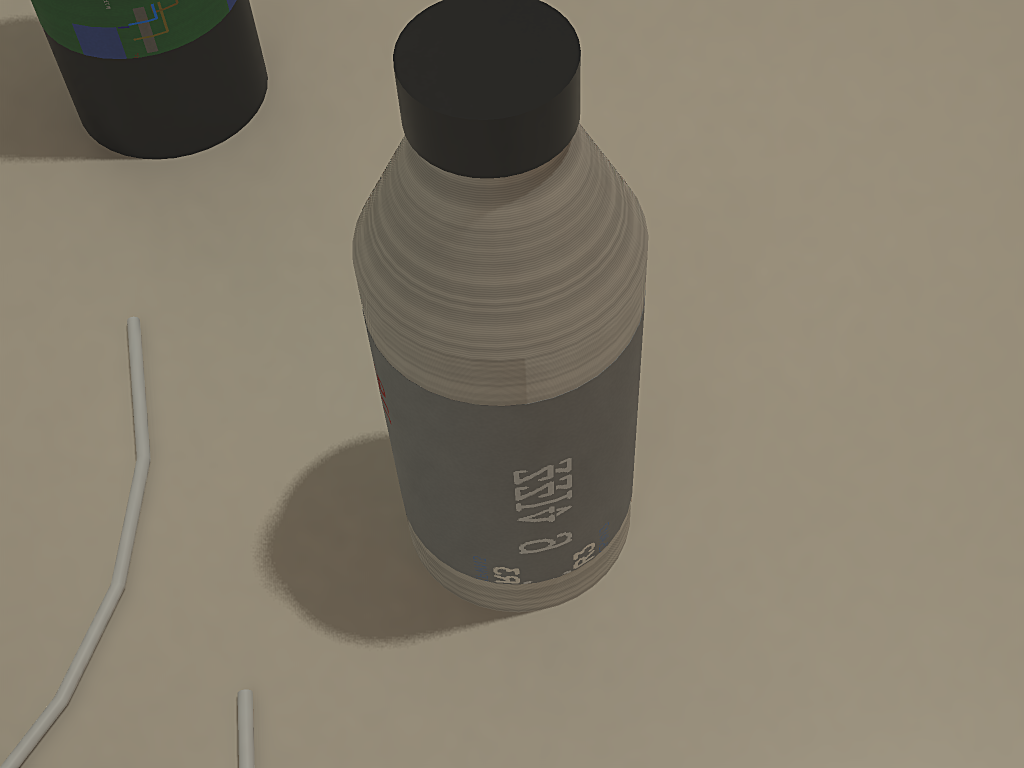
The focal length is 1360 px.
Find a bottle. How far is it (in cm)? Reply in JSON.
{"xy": [504, 308], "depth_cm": 23.4}
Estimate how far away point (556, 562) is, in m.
0.306
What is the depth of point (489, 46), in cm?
21.8
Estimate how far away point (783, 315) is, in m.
0.371
